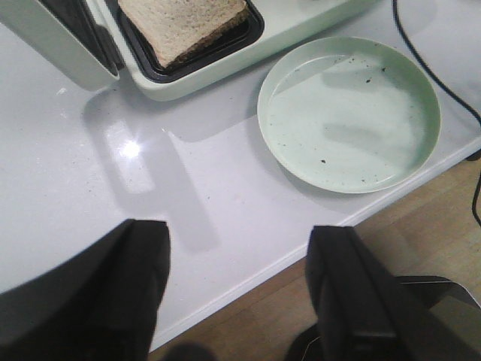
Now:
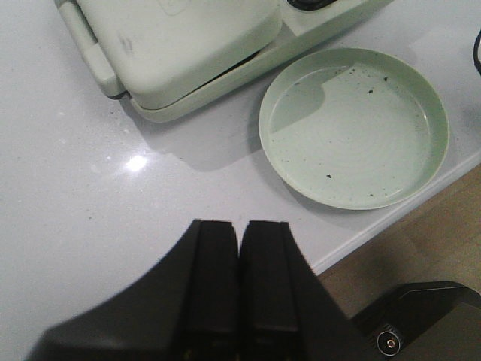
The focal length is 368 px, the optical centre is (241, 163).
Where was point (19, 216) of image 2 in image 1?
[21, 186]
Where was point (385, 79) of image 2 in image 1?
[383, 69]
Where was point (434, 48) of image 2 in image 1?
[432, 42]
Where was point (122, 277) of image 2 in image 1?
hidden
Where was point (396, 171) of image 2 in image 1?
[388, 159]
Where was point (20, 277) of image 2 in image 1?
[20, 244]
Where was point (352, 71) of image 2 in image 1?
[352, 60]
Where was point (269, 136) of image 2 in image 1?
[267, 120]
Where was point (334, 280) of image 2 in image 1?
hidden
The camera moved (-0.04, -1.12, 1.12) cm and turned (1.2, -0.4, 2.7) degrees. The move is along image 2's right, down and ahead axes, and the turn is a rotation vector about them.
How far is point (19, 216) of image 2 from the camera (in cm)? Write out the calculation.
Match in image 1: (21, 186)
Lens distortion: small
With the camera's turn undone = (21, 186) rotated by (-1.2, 0.4, -2.7) degrees = (26, 204)
Shift in y = 204 - 216 = -12 px
Pixels from centre = 204 - 163 = 41 px
Depth = (focal length * move down - pixels from centre * move ahead) / shift = (368 * (-1.12) - 41 * 1.12) / (-12) = (-412.16 - 45.92) / (-12) = -458.08 / (-12) = 38.2 cm
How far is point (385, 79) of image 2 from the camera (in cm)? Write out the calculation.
Match in image 1: (383, 69)
Lens distortion: small
With the camera's turn undone = (383, 69) rotated by (-1.2, 0.4, -2.7) degrees = (381, 70)
Shift in y = 70 - 79 = -9 px, too small to triangulate
Estimated depth ~ 40.6 cm
